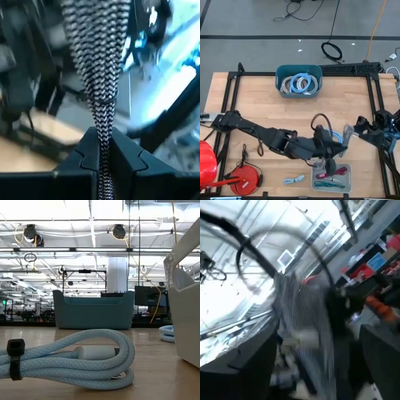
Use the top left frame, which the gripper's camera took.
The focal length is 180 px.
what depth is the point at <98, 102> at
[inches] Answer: 3.4in
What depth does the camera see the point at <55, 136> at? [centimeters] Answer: 59.2cm
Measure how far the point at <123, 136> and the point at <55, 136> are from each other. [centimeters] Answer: 53.6cm
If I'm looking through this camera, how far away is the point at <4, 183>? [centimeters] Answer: 3.4cm
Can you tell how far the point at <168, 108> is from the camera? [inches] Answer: 16.2in
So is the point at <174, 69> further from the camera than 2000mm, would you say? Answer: yes
